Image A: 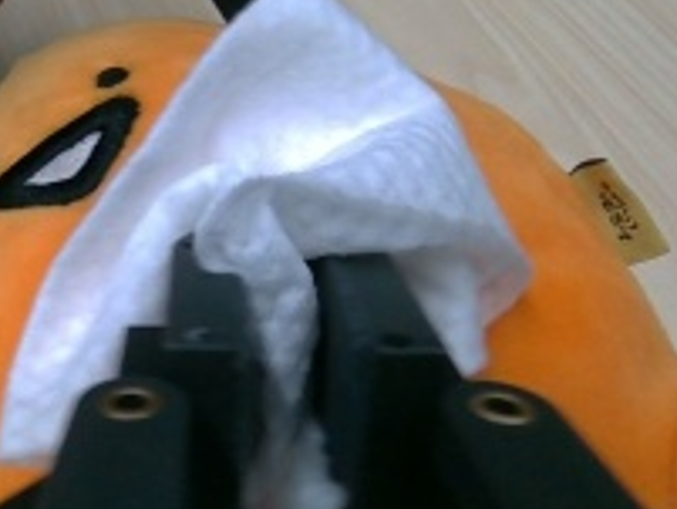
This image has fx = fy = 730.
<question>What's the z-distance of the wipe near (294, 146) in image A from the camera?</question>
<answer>Approximately 9.3 cm.</answer>
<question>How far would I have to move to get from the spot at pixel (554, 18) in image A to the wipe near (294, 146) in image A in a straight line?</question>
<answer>Approximately 20.6 cm.</answer>
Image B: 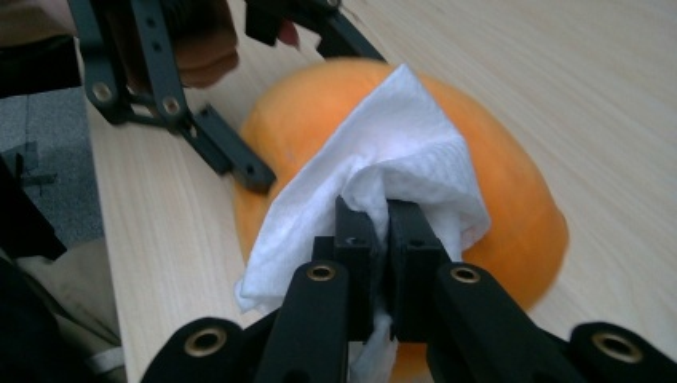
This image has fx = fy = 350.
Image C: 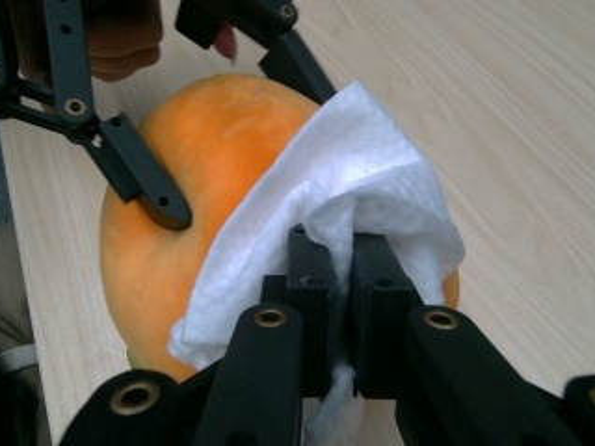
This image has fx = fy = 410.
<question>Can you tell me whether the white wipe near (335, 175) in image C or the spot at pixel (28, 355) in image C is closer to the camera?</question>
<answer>The white wipe near (335, 175) in image C.</answer>
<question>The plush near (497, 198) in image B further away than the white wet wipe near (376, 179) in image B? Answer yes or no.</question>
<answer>Yes.</answer>
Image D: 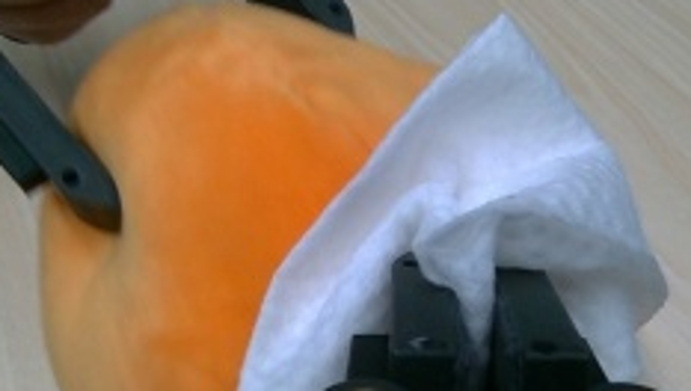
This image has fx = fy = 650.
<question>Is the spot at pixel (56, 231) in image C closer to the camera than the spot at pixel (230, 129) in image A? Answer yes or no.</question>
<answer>No.</answer>
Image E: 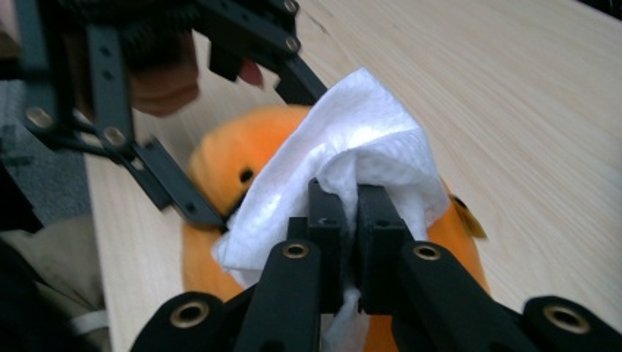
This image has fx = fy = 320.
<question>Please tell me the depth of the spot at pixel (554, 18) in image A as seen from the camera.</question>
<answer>Approximately 27.0 cm.</answer>
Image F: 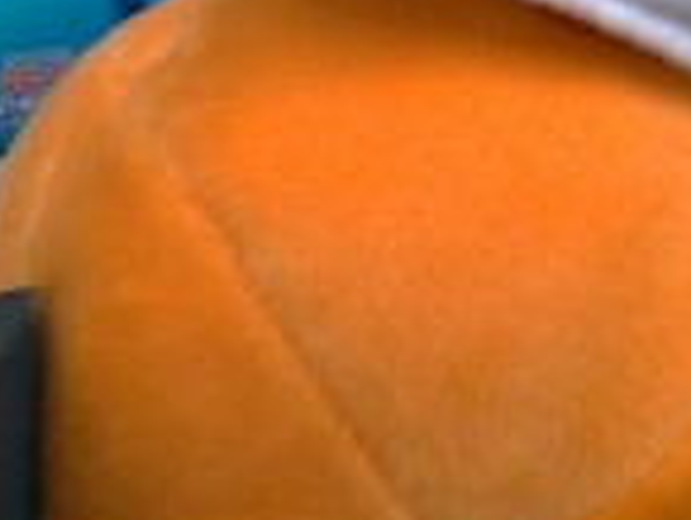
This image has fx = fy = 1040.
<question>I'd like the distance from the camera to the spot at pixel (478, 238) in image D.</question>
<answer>Approximately 8.4 cm.</answer>
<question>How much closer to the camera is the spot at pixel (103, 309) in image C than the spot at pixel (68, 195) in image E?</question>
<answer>84.4 cm.</answer>
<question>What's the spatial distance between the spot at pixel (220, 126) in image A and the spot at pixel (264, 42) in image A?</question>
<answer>Approximately 1.3 cm.</answer>
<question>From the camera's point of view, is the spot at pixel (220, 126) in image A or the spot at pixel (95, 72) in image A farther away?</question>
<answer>The spot at pixel (95, 72) in image A.</answer>
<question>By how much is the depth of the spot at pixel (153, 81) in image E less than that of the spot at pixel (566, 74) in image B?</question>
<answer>12.2 cm.</answer>
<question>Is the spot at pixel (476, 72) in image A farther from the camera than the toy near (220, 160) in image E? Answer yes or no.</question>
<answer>Yes.</answer>
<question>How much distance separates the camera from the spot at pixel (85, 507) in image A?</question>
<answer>Approximately 5.1 cm.</answer>
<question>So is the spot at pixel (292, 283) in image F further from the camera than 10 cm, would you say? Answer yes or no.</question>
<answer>No.</answer>
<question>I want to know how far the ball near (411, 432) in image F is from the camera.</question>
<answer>Approximately 7.9 cm.</answer>
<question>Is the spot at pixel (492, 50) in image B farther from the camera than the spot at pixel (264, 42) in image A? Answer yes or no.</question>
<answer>Yes.</answer>
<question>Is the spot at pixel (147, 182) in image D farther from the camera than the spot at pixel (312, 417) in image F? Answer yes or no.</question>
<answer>Yes.</answer>
